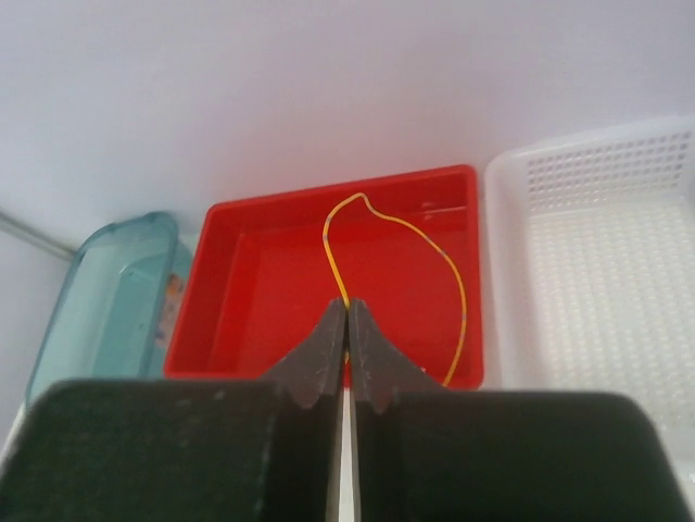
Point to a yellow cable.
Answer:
(337, 272)

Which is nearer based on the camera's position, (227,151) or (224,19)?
(224,19)

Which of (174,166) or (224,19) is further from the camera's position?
(174,166)

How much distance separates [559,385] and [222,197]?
565mm

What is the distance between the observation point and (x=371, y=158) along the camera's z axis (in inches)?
23.01

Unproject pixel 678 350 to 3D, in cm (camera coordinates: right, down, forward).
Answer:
(35.6, 9.4, 44.9)

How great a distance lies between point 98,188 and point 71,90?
0.745ft

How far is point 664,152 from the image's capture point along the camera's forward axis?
0.49 metres

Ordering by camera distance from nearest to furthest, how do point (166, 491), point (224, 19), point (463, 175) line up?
point (166, 491) < point (224, 19) < point (463, 175)

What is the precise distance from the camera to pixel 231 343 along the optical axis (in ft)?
2.18

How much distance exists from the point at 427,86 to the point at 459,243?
224 mm

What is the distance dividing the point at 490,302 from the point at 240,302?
1.312 feet

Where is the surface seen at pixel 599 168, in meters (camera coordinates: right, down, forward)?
(0.313, -0.119, 0.520)

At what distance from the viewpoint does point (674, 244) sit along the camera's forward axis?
19.74 inches

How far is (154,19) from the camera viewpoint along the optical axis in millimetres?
431

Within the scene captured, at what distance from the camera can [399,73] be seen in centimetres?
46.0

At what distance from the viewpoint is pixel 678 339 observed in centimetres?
45.4

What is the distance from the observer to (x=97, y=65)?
48.9cm
